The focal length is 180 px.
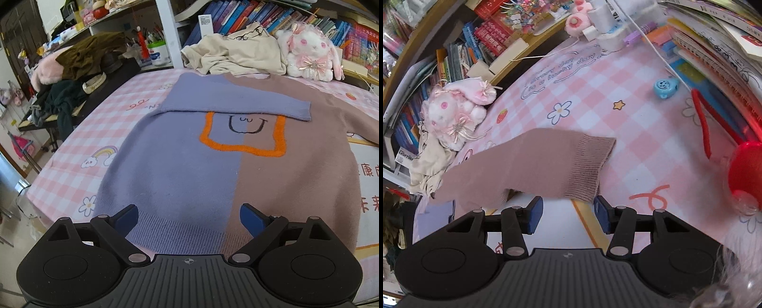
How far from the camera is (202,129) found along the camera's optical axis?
29.0 centimetres

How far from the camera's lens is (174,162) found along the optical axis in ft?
0.825

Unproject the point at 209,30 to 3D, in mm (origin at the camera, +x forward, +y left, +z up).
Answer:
(446, -61, 429)

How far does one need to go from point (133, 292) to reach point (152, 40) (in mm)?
844

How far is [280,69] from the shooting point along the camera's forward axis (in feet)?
1.306

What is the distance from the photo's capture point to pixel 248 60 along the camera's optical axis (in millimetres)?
434

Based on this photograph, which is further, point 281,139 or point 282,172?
point 281,139

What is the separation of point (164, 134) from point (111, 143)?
117 mm

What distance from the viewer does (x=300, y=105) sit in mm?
287

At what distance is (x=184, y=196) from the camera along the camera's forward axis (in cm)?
21.1

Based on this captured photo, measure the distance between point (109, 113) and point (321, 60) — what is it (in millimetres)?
614

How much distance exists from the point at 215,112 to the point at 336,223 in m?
0.266

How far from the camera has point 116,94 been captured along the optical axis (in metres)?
0.514

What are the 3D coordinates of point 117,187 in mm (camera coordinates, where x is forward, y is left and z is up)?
(240, 105, -34)

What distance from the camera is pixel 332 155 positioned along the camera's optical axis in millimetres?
203

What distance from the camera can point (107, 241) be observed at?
0.068 metres

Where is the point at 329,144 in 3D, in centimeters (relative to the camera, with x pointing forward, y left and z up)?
(21.8, -22.4, 3.2)

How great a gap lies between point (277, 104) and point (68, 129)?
1.965 ft

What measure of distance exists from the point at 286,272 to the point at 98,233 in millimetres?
85

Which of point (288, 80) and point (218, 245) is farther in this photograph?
point (288, 80)

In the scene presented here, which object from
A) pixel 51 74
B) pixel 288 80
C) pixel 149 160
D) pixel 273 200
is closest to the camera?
pixel 273 200

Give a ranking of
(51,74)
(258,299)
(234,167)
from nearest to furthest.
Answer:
(258,299)
(234,167)
(51,74)

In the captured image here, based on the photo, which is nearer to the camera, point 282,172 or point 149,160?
point 282,172
